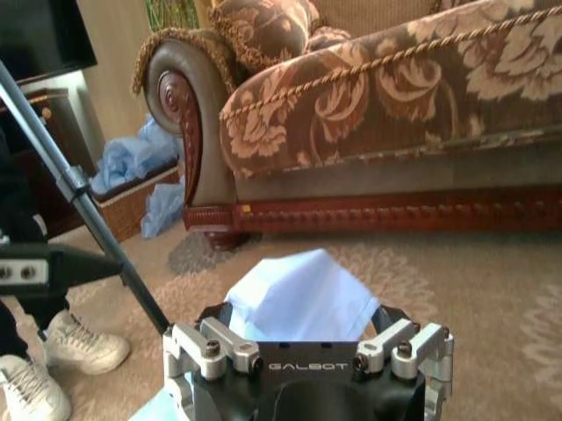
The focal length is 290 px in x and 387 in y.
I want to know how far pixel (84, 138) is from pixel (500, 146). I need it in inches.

89.9

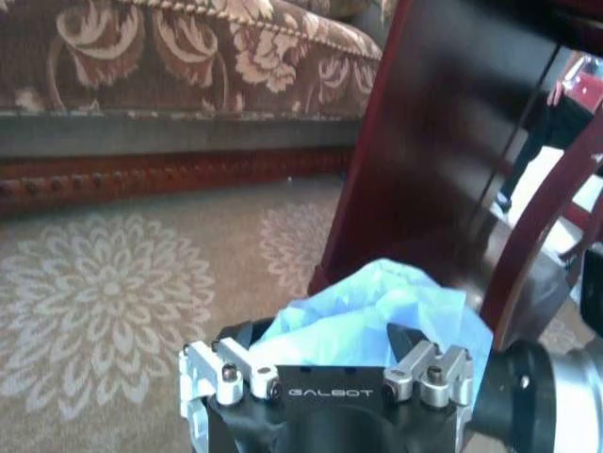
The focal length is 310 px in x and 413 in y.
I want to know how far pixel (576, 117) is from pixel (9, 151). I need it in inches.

81.5

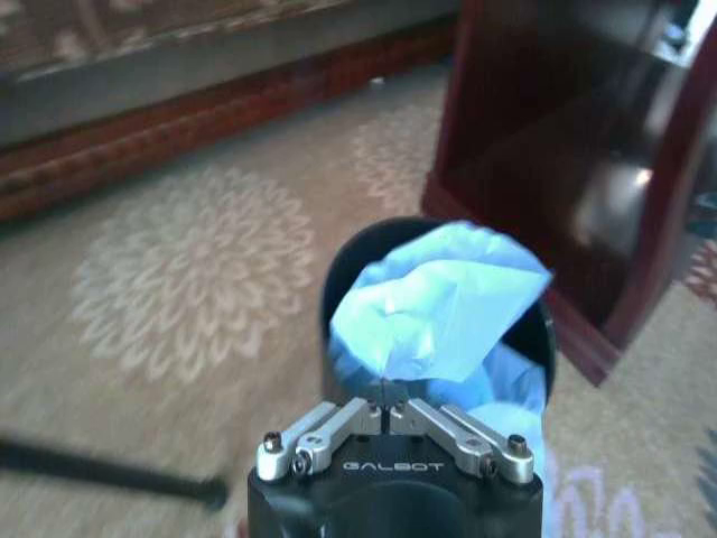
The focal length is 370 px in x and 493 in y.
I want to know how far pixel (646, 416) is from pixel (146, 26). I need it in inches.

36.5

